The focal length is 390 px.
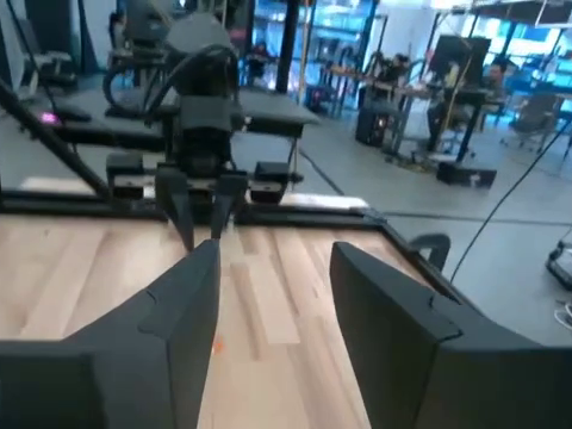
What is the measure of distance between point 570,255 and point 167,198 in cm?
308.1

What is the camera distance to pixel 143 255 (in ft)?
1.874

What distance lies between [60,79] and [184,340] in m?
4.161

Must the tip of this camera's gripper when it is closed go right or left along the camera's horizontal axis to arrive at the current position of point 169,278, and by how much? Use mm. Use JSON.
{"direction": "left", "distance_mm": 23}

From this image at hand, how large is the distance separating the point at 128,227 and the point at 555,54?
5.488 m

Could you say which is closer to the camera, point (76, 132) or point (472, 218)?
point (76, 132)

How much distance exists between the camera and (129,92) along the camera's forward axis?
127.5 cm

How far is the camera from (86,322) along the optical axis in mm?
424

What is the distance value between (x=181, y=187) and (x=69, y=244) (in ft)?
1.039

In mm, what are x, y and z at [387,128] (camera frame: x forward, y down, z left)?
(5055, -1098, -1276)

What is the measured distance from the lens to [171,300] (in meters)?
0.069

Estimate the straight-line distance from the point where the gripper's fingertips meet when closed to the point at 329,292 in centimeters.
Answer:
47.7

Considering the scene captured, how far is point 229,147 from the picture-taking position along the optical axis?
0.374 metres

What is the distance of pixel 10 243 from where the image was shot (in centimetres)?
53.1

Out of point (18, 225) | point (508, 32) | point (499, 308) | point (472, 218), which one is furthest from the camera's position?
point (508, 32)

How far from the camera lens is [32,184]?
0.698 meters

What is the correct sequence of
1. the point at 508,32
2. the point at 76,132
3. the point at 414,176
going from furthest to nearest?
1. the point at 508,32
2. the point at 414,176
3. the point at 76,132

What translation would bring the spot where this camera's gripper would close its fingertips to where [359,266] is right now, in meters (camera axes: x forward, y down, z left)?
(-0.021, -0.007, -0.017)

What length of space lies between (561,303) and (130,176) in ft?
8.705

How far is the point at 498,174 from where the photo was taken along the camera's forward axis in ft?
15.215

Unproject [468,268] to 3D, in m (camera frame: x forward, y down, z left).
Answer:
(2.535, 0.341, -1.137)

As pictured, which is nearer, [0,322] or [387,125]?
[0,322]

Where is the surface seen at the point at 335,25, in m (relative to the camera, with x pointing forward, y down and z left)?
(5.215, -2.516, -0.643)

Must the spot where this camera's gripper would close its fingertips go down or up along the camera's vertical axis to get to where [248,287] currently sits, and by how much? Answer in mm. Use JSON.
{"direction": "down", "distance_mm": 86}

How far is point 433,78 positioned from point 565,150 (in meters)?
2.364

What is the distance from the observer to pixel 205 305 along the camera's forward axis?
0.271ft
